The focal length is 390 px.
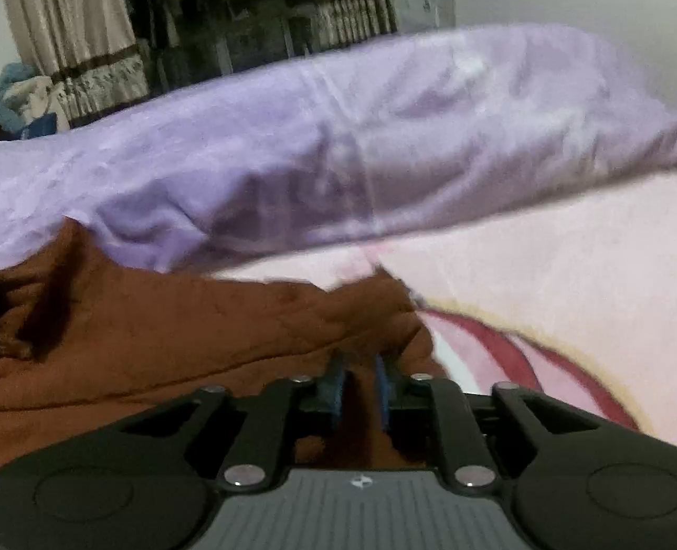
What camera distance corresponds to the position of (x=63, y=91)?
1625 mm

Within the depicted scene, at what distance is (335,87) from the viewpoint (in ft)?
1.442

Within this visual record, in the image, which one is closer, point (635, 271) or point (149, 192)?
point (635, 271)

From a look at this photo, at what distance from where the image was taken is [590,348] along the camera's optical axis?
0.185 metres

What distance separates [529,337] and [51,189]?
0.598 meters

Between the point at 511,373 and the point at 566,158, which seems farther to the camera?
the point at 566,158

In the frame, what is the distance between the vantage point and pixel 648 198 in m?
0.278

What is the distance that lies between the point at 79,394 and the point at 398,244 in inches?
9.32

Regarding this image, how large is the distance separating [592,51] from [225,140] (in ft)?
1.983

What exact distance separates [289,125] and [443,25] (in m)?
1.902

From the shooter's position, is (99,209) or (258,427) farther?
(99,209)

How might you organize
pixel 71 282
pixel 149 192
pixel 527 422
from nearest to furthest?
pixel 527 422, pixel 71 282, pixel 149 192

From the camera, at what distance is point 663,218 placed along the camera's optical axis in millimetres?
252

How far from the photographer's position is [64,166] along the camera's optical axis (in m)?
0.476

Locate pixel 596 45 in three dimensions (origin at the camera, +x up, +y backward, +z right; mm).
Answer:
(406, -488, 449)

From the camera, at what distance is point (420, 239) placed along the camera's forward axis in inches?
11.64

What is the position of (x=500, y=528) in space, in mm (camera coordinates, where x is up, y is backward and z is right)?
(-36, -43, 22)

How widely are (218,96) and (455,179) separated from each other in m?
0.347

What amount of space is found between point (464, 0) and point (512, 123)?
187.4 centimetres

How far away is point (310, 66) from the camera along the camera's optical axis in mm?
484

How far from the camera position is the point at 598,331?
0.628 ft

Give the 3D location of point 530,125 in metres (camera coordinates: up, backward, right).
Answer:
(0.135, -0.302, 0.171)

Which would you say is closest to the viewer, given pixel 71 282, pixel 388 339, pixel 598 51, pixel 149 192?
pixel 388 339
